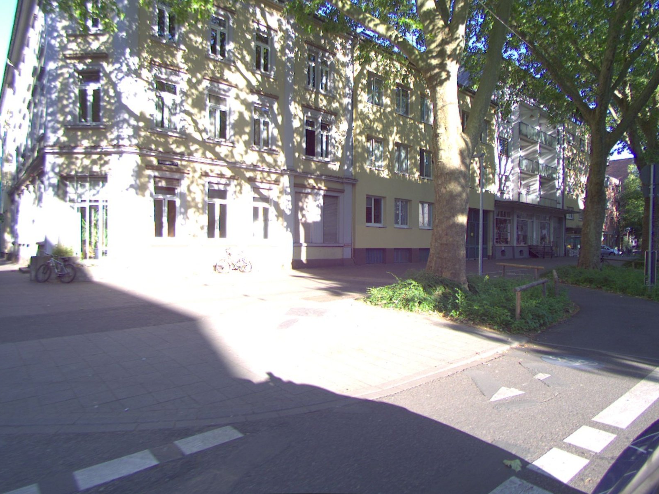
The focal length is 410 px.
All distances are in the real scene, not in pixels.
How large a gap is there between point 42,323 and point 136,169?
9.44m

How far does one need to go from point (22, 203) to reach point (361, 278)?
66.8 feet

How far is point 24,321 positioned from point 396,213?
21.6 meters

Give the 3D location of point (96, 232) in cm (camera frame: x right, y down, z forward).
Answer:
(-932, -55, 1596)

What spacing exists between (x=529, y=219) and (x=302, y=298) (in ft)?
116

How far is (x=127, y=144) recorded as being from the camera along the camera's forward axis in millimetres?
14877

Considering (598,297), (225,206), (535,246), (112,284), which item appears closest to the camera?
(598,297)

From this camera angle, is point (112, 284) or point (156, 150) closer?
point (112, 284)

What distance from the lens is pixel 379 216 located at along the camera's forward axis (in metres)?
25.3

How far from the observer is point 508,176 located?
36.5 metres

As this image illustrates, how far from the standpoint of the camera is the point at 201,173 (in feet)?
56.0

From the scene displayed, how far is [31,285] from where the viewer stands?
12.8 metres

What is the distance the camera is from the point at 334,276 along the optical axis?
55.0 feet

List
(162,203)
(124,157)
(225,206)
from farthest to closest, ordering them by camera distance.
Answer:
(225,206), (162,203), (124,157)

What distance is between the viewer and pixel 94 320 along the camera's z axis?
24.5 feet

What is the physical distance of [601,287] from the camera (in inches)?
522

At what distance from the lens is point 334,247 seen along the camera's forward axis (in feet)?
73.1

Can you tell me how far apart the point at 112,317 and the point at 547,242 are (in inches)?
1676

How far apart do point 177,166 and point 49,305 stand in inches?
342

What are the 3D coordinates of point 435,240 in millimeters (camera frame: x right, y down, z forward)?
(2749, -157, 10720)

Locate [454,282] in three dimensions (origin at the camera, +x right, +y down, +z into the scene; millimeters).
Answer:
(3059, 840, 10138)

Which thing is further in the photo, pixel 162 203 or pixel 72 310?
pixel 162 203

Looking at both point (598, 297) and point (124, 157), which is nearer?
point (598, 297)
